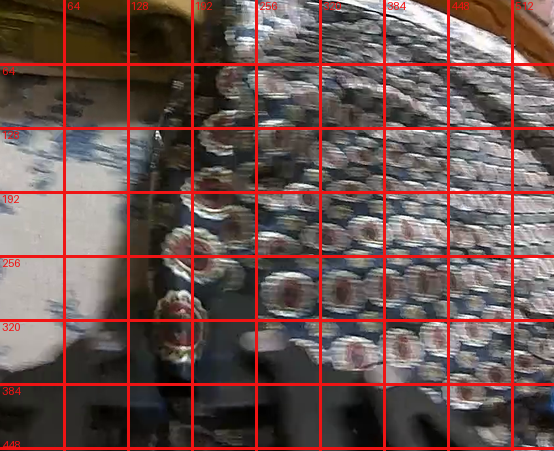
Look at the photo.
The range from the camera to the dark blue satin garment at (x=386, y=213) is 18.1 centimetres.
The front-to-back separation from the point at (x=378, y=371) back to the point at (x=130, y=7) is 4.8 centimetres.
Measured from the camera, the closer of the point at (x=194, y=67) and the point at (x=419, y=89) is the point at (x=194, y=67).
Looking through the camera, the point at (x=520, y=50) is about 129.5 centimetres away.
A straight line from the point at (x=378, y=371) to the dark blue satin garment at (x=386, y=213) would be 10.9 centimetres long.
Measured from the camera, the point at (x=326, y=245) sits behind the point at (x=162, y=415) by 8.5 centimetres.
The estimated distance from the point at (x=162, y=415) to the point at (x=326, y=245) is 9.9 centimetres.
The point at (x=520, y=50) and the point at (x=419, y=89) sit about 149.0 centimetres from each other.
